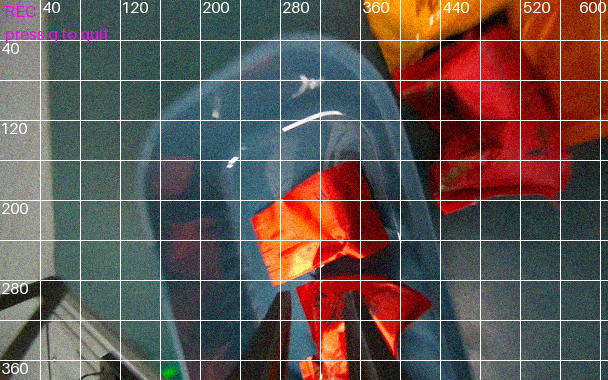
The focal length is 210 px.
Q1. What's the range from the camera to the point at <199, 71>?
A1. 206 mm

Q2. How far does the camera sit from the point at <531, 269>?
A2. 119 mm

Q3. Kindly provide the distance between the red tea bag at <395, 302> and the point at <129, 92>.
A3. 335 mm

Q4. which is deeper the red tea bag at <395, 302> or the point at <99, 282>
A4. the point at <99, 282>

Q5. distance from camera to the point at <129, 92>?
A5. 253 mm

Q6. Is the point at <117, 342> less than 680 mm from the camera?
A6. yes

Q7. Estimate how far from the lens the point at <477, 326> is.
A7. 131 mm

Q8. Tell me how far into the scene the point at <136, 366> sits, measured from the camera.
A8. 288 mm

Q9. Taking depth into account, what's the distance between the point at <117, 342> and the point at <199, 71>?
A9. 369 mm

